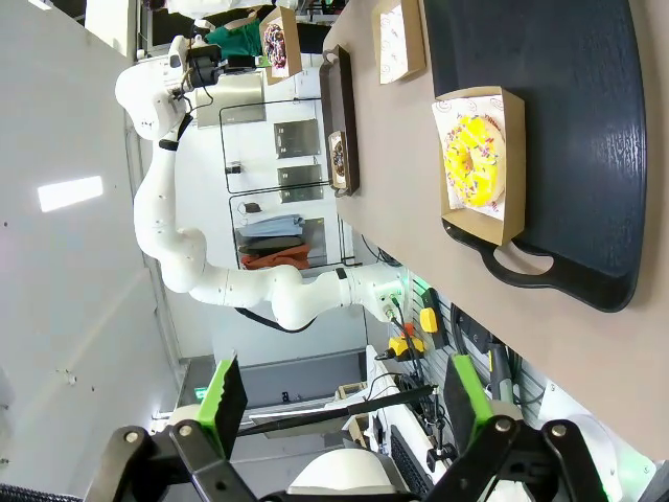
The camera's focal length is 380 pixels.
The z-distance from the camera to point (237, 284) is 40.4 inches.
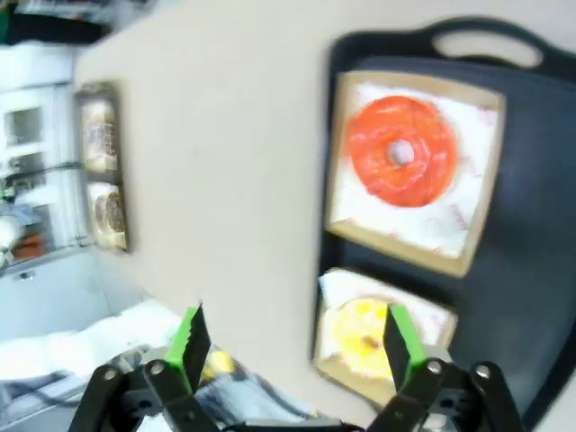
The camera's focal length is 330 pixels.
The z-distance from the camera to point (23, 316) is 111.6 inches.
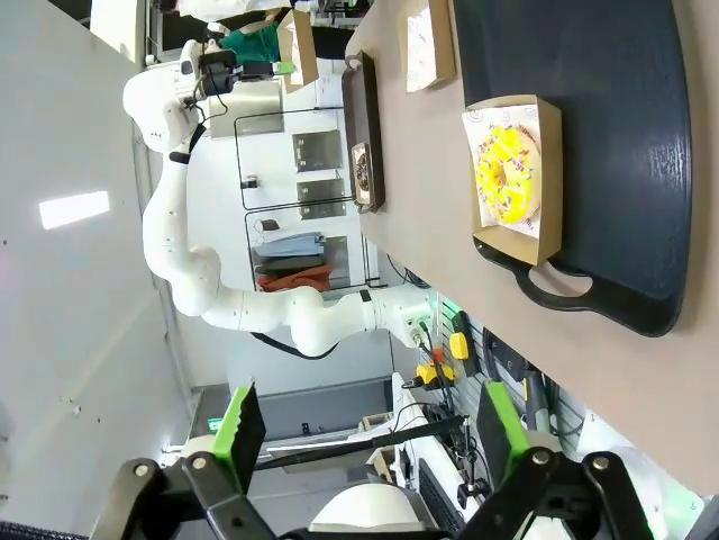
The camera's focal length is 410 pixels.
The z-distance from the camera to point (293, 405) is 179.5 inches.
